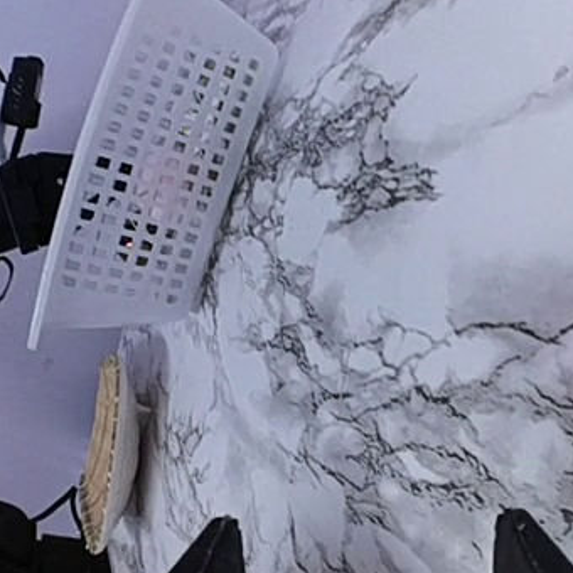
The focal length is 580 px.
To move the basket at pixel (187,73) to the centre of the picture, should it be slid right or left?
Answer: Right.
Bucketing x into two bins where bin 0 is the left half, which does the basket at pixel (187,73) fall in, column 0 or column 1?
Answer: Column 0.
